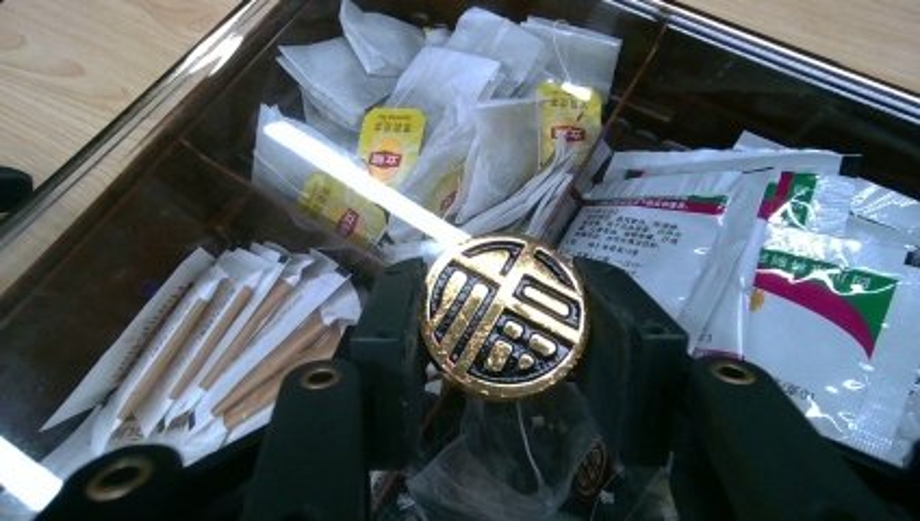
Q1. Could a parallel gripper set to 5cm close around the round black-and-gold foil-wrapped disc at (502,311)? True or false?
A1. true

